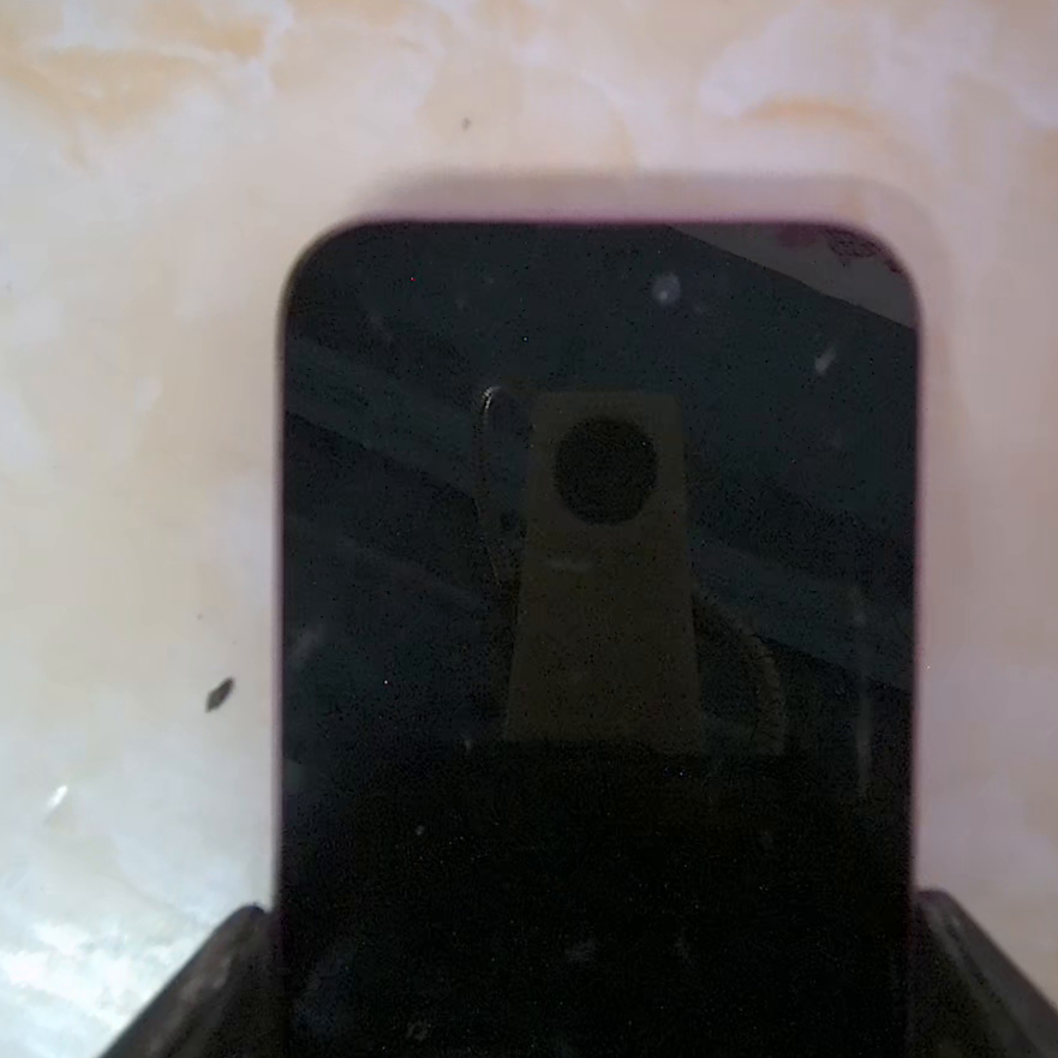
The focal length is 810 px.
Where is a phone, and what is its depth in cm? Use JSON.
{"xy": [524, 852], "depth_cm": 8.7}
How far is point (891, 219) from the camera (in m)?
0.095
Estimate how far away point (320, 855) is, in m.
0.087
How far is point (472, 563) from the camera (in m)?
0.087
